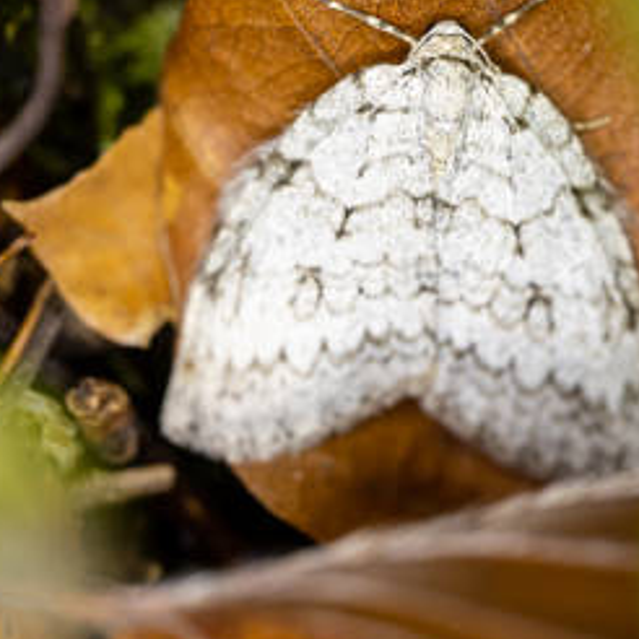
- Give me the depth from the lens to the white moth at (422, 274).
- Roughly 8.6 centimetres from the viewpoint.
